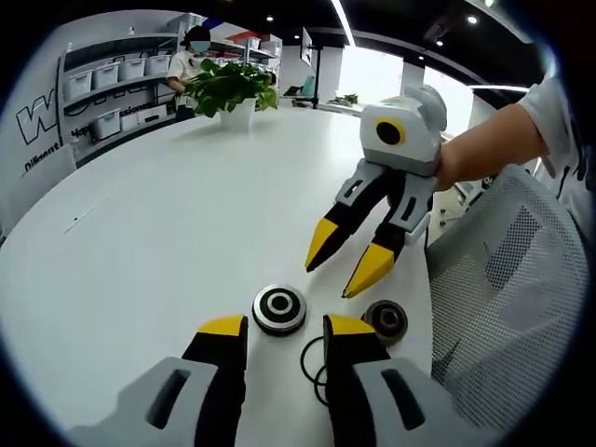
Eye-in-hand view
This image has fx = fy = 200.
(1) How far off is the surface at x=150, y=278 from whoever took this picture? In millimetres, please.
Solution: 167 millimetres
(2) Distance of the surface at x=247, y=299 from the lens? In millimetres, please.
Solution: 169 millimetres
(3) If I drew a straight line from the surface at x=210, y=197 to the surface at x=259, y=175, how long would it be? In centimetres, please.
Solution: 10.9 centimetres
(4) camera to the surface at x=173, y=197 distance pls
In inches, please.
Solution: 11.3 inches
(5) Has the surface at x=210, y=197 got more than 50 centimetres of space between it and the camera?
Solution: No
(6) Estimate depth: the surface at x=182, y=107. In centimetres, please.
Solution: 170.1 centimetres
